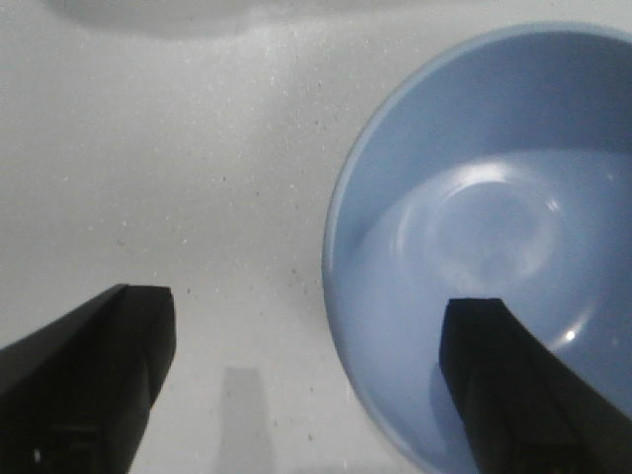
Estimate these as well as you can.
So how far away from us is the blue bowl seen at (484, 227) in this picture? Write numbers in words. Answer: twenty centimetres
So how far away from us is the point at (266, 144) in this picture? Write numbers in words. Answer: twenty centimetres
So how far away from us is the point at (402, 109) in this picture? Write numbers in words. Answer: fifteen centimetres
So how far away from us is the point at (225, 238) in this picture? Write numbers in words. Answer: twenty centimetres
